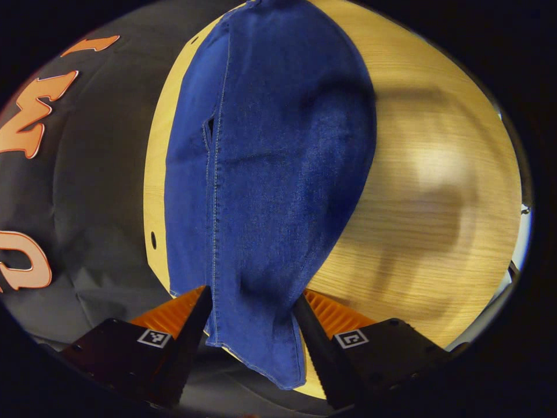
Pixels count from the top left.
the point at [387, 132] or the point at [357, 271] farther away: The point at [357, 271].
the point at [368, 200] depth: 9.5 centimetres.
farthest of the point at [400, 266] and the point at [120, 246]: The point at [120, 246].
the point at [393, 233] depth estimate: 8.9 centimetres.
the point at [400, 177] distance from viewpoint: 8.3 centimetres.
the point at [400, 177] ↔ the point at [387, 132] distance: 2.8 centimetres.
